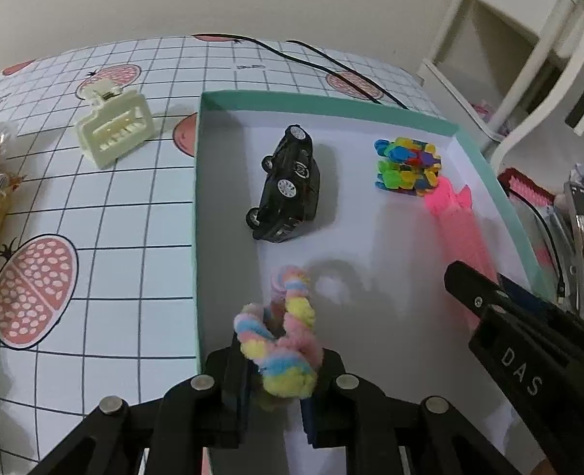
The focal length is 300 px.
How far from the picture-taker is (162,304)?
13.1cm

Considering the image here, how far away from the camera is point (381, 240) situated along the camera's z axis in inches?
6.93

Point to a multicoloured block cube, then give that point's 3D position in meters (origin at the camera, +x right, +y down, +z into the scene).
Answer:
(409, 165), at (0.078, -0.048, 0.184)

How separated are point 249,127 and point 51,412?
0.705 ft

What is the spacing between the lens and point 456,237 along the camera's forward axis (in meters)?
0.17

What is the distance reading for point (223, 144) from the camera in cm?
18.9

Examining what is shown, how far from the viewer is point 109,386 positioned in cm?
10.3

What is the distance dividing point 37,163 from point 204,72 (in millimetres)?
174

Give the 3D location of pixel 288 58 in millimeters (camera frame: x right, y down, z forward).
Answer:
(0, -200, 290)

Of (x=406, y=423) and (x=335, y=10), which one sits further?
(x=335, y=10)

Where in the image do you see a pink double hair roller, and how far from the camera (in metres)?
(459, 228), 0.167 metres

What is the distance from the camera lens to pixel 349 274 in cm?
15.9

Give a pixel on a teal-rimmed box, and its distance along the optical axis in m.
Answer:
[319,102], 0.202 m

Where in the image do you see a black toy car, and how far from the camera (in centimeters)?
(288, 186), 13.7 centimeters

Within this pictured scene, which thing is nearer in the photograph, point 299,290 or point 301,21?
point 299,290

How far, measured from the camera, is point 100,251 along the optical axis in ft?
0.45

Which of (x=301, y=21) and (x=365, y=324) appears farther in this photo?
(x=301, y=21)

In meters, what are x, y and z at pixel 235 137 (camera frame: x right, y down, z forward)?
(-0.038, -0.070, 0.196)

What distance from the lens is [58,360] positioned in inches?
3.97

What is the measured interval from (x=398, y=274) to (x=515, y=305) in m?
0.07

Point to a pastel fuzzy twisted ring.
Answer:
(278,344)
